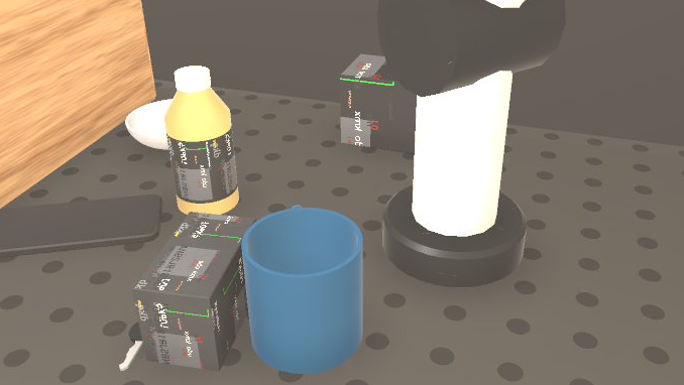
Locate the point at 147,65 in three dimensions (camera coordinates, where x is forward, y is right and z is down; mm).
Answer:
(846, -242, -159)

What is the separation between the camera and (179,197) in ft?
2.080

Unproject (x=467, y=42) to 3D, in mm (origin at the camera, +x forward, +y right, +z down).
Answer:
(431, 80, -96)

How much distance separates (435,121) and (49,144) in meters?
0.422

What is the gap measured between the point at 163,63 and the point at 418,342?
0.990 metres

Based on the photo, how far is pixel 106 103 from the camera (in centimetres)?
78.0

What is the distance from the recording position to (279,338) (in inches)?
17.80

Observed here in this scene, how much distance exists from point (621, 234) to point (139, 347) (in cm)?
41.2

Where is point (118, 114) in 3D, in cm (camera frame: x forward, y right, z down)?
(80.5, -26.4, -9.3)

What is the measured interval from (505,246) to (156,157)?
0.395 metres

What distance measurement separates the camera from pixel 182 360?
469mm

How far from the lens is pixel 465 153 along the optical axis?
0.502 metres

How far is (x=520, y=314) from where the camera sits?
51.2cm

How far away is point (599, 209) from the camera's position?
0.635 meters

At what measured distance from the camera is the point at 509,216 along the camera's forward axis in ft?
1.848

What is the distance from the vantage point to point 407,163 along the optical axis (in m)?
0.716
